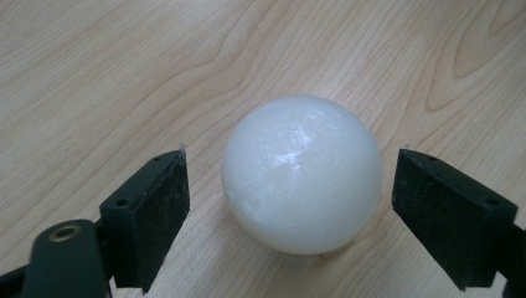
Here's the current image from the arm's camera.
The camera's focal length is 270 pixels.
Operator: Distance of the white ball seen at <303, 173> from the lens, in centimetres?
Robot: Roughly 10.1 cm.
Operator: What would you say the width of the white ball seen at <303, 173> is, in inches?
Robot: It's about 2.5 in across.
